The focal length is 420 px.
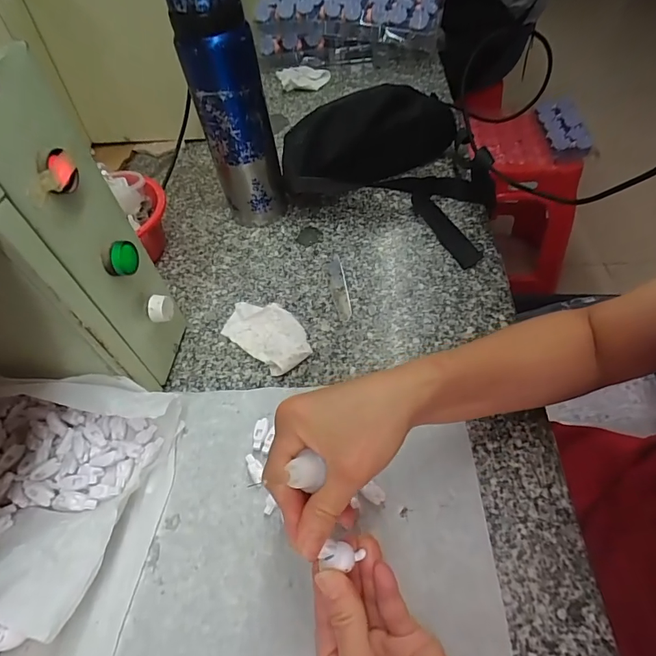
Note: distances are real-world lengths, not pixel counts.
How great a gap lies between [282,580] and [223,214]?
473mm

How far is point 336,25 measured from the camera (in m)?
0.856

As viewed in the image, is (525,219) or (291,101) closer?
(291,101)

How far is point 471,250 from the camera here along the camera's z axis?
0.511m

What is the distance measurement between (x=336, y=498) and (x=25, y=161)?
277mm

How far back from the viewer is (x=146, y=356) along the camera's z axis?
41.2 centimetres

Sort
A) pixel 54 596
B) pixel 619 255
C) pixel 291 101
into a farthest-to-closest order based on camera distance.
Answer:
pixel 619 255
pixel 291 101
pixel 54 596

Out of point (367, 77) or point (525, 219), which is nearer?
point (367, 77)

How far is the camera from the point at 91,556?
30.5cm

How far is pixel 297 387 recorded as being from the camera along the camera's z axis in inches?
16.57

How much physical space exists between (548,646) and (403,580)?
0.325 ft

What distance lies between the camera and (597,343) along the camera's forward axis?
0.339 metres

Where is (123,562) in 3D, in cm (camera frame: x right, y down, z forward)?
(-16.1, 18.4, 33.5)

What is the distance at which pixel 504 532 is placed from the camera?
32.4cm

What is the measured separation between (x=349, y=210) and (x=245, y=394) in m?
0.304

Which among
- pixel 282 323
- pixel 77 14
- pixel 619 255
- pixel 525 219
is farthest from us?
pixel 525 219

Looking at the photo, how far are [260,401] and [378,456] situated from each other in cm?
20.0

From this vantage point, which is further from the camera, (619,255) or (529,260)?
(529,260)

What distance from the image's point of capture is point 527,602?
0.296m

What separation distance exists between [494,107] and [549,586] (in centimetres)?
135.9

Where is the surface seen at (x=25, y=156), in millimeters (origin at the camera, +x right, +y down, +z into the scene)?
(-189, -107, 265)

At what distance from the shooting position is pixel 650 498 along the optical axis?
389mm

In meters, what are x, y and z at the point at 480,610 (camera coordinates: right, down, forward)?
(0.107, 0.198, 0.297)
